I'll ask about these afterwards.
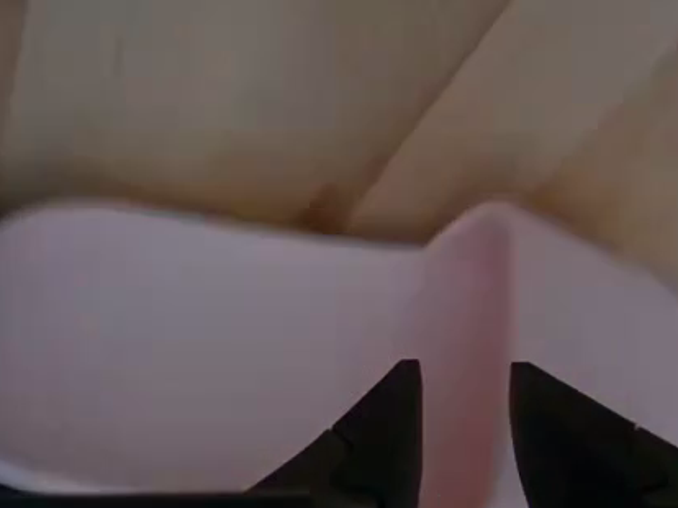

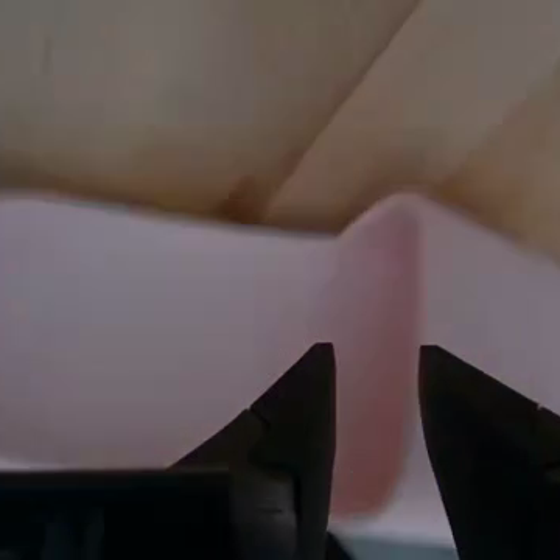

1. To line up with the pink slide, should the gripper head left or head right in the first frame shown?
Left.
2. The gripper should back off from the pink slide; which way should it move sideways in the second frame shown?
Right.
